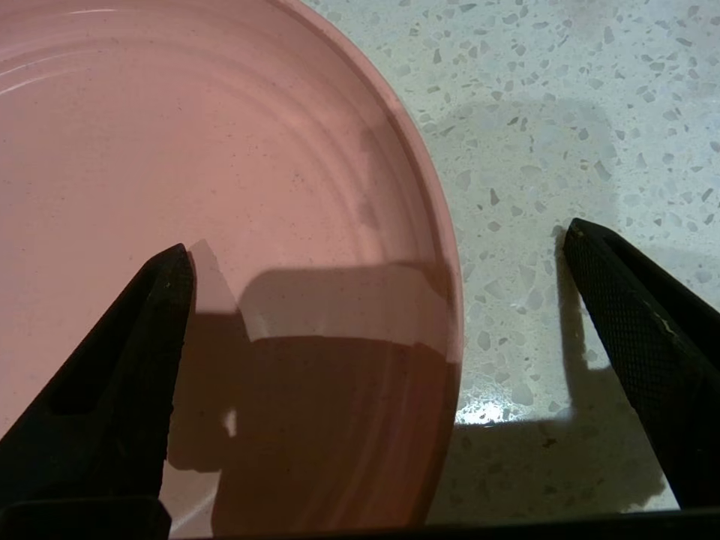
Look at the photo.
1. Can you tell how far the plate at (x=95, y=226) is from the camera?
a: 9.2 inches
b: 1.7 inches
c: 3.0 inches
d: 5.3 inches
d
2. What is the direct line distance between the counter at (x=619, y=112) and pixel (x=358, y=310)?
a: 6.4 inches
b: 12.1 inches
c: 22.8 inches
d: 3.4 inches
d
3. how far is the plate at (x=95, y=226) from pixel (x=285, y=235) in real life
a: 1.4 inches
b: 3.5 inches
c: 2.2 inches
c
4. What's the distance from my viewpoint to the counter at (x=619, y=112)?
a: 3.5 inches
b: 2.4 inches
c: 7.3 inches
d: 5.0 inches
d
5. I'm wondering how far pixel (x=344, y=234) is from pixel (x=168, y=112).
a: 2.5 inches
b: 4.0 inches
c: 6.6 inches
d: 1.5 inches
a
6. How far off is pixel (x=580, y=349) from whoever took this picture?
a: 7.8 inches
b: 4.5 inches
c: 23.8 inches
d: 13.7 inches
b
